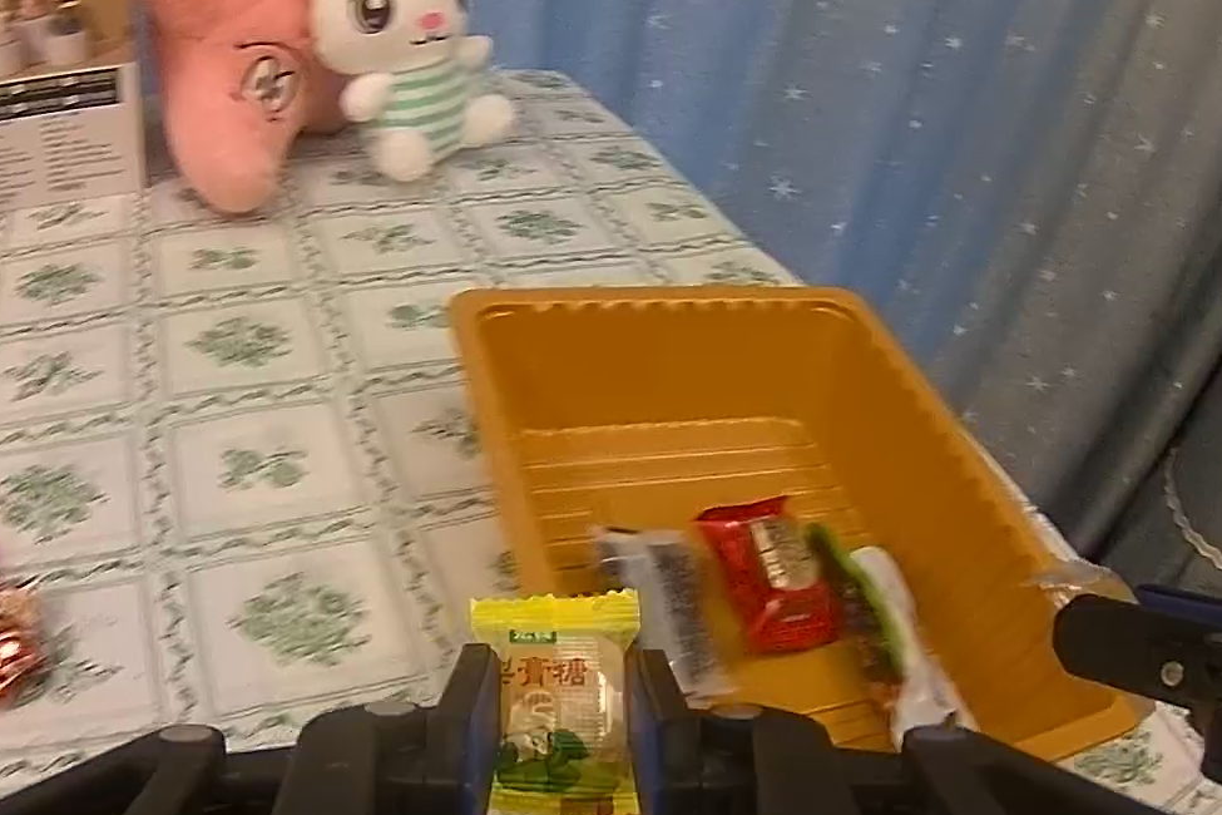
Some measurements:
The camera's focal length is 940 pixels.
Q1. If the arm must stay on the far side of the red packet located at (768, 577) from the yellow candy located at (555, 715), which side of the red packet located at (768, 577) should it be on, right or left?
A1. right

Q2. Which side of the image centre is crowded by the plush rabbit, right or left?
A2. left

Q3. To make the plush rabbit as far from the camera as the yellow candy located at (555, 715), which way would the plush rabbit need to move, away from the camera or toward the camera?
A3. toward the camera

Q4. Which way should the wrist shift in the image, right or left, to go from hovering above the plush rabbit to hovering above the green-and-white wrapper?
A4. right

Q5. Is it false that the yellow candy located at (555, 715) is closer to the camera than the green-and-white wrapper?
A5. no

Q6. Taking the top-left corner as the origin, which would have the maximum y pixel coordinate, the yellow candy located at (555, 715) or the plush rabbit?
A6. the yellow candy

